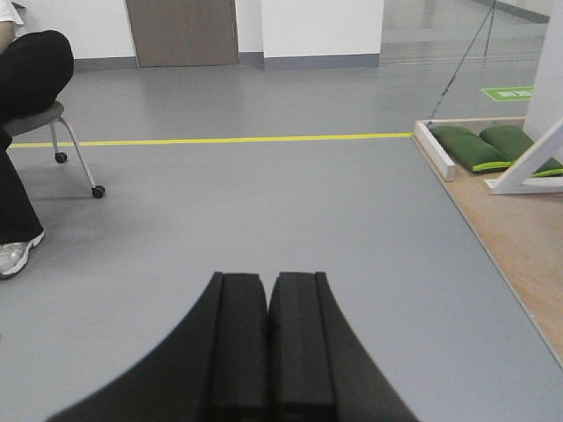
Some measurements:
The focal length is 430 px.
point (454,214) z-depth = 169.7 cm
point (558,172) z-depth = 183.7 cm
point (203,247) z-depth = 158.4 cm
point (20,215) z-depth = 155.6 cm
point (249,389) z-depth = 9.1 cm
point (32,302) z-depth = 138.3 cm
